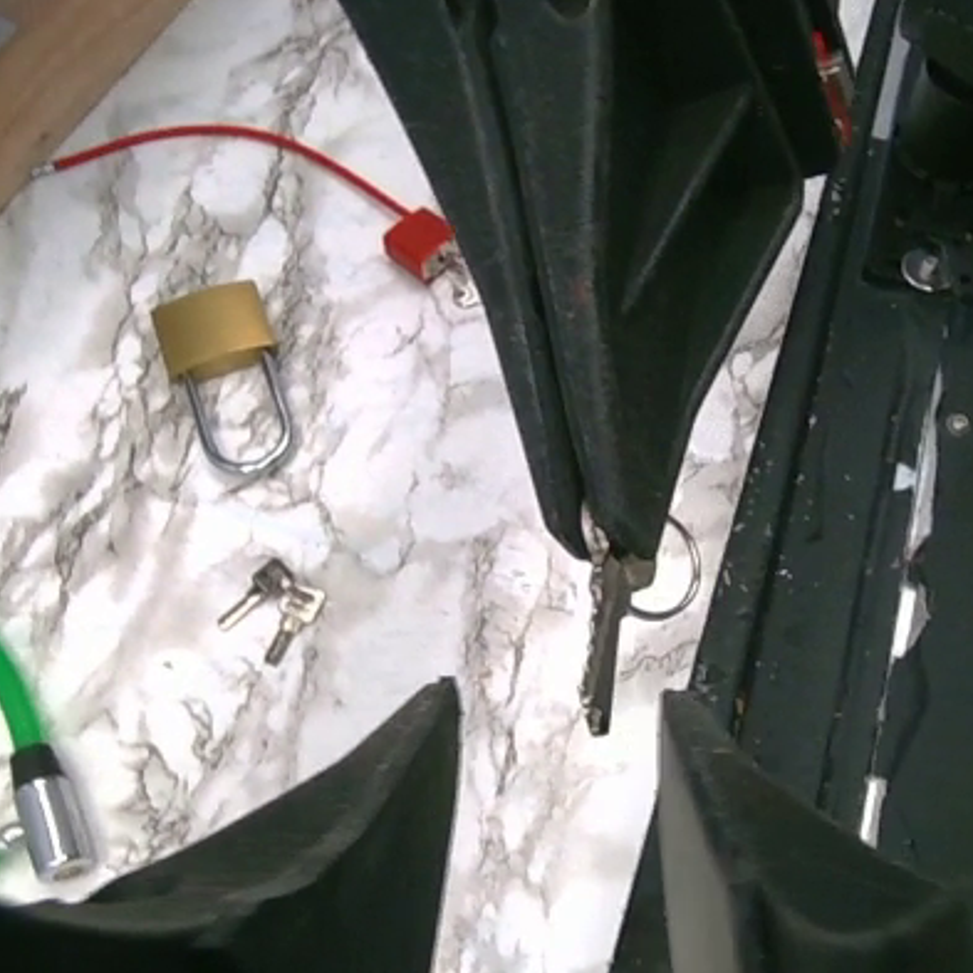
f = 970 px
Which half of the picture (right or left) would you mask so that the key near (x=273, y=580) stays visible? right
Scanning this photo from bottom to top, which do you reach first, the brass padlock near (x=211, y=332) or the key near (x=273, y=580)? the key
